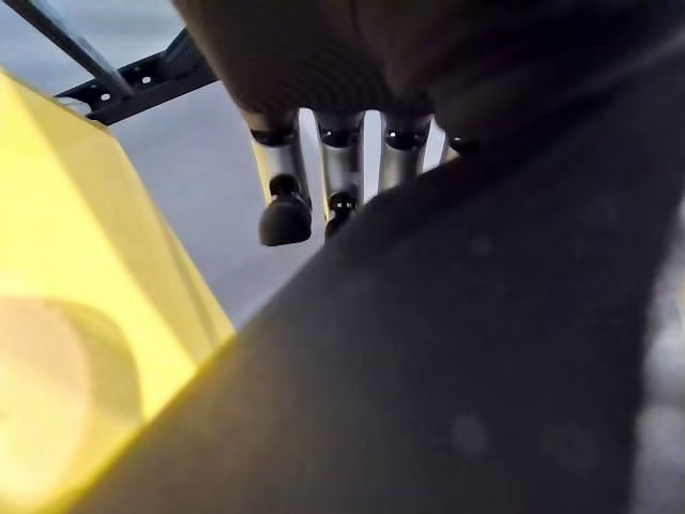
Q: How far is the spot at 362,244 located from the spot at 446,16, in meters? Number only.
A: 0.032
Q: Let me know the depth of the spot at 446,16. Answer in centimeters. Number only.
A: 3.9
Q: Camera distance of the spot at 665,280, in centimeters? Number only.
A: 4.8
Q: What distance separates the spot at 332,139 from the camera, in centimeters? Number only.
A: 11.6
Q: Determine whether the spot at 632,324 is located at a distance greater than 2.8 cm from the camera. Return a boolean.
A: true
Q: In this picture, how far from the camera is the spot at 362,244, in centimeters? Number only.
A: 5.7
